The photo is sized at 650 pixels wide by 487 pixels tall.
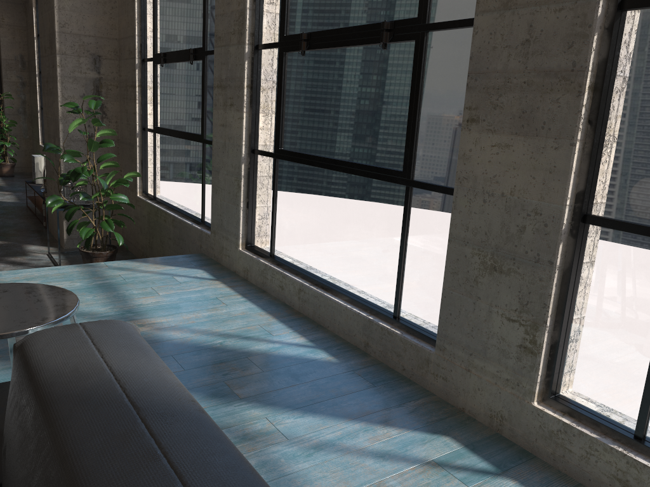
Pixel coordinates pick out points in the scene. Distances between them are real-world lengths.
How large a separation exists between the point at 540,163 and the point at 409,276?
0.83 meters

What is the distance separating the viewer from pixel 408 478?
1732 mm

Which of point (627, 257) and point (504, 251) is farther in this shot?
point (504, 251)

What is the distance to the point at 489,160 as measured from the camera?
1960 millimetres

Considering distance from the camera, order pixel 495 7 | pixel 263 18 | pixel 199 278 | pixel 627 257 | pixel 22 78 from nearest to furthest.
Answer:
1. pixel 627 257
2. pixel 495 7
3. pixel 263 18
4. pixel 199 278
5. pixel 22 78

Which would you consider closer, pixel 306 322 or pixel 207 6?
pixel 306 322

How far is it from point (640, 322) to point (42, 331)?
1565 mm

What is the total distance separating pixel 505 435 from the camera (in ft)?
6.54

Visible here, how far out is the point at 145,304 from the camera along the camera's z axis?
3.06 meters

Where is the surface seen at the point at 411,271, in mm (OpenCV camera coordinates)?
(375, 122, 2437)

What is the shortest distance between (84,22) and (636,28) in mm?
5179

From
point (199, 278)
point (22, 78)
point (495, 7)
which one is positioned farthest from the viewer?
point (22, 78)

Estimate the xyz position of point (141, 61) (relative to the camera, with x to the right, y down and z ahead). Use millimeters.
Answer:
(-1687, -1675, 5184)

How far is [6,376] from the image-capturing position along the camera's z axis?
2188mm

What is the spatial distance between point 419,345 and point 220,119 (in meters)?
2.18

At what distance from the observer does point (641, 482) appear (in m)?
1.61

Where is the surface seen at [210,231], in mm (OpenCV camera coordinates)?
(-842, -86, 4137)

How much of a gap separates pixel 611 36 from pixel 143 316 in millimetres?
2368

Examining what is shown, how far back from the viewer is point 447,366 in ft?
7.23

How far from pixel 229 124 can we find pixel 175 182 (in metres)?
1.31

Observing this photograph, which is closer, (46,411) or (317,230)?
(46,411)

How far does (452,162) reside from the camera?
2.20 meters

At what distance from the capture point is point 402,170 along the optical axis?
7.95 feet
